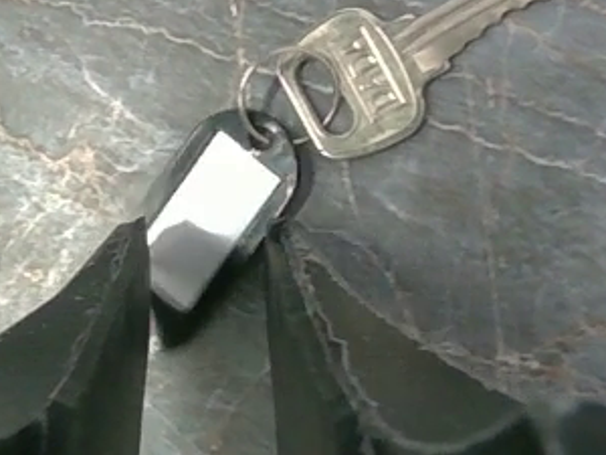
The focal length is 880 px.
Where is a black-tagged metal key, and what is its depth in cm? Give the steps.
Position in the image: (229, 189)
Opposite edges: (158, 179), (249, 255)
Apparent span = √((249 - 158)² + (255 - 179)²) = 119 px
Actual span ≈ 2.2 cm
Depth = focal length × actual span / apparent span = 880 × 2.2 / 119 = 16.3 cm
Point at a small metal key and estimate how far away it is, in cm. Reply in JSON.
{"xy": [382, 59], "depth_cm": 15.2}
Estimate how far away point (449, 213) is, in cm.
14.9
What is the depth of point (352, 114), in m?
0.153
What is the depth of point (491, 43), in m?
0.150
